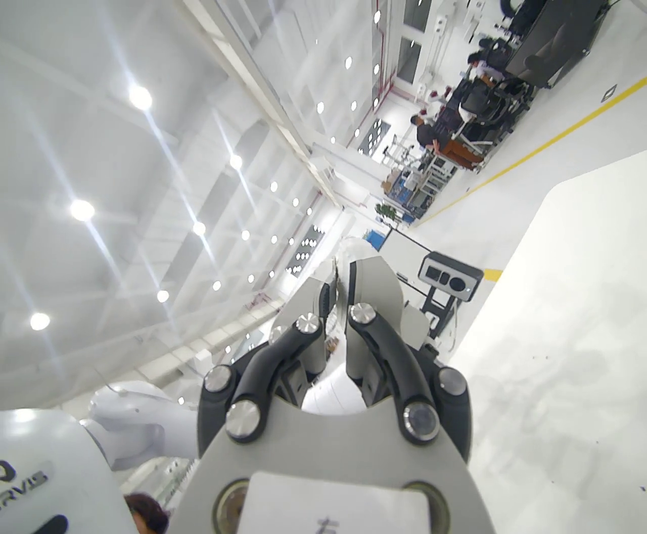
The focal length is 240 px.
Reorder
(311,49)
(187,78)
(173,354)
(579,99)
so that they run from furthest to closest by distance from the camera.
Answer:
(173,354), (311,49), (187,78), (579,99)

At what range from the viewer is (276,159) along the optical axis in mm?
5113

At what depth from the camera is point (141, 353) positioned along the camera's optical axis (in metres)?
4.17

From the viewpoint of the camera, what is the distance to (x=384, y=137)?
6.58m

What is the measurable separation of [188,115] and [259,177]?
1907mm

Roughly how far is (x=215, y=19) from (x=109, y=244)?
9.730 feet

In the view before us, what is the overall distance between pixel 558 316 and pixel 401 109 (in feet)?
24.32

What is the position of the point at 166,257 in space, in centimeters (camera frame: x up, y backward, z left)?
(-5.1, -382.9, 268.7)

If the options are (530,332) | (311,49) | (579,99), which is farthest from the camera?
(311,49)

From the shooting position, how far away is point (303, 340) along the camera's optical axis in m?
0.08

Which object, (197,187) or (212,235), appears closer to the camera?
(197,187)

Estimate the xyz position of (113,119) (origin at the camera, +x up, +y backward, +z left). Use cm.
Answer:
(145.2, -240.8, 235.7)

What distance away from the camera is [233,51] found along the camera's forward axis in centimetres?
281.4

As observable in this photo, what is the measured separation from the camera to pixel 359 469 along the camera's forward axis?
0.173 ft

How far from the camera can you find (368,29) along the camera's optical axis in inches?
198.26

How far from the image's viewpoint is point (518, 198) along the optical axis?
2374 mm

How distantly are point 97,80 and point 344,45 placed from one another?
457.2 cm

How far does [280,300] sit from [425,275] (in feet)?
22.92

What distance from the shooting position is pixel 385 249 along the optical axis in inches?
94.82

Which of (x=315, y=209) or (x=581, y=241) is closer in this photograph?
(x=581, y=241)

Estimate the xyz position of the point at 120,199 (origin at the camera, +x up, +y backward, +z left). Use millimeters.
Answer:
(672, -2844, 2629)

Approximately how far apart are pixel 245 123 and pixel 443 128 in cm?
326.7
